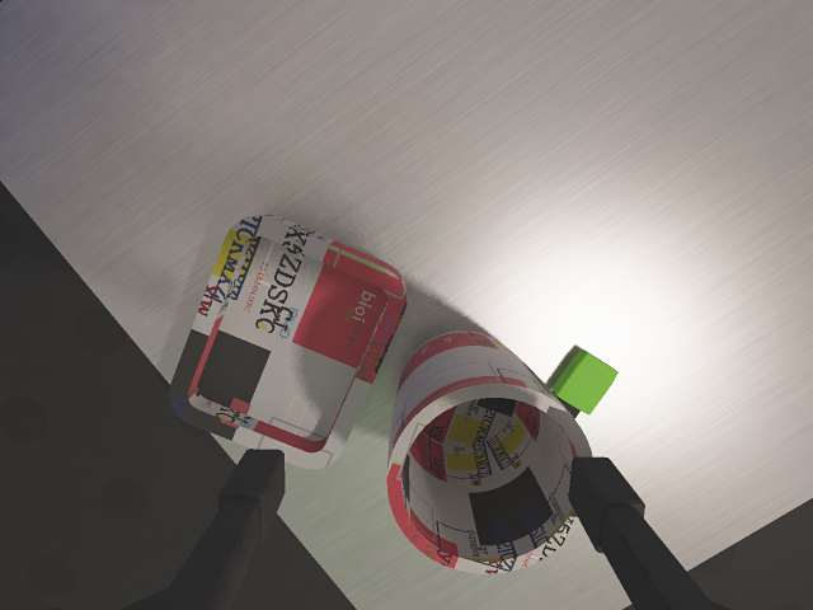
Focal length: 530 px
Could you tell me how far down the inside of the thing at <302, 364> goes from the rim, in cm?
about 1 cm
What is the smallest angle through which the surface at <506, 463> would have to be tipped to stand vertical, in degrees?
about 3°
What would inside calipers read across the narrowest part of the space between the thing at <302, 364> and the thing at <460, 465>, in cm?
about 1 cm
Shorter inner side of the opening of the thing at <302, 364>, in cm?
about 6 cm
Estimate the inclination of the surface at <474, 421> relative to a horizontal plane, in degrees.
about 0°
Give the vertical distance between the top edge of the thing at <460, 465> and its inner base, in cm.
about 7 cm
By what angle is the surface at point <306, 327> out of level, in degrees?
about 0°
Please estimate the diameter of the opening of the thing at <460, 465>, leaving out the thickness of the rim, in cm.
about 5 cm
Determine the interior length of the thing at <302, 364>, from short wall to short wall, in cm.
about 8 cm
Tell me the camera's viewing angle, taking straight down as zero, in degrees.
about 11°
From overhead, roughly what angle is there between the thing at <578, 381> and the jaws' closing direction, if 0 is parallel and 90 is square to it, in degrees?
about 59°
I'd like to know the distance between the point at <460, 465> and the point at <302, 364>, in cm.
about 8 cm
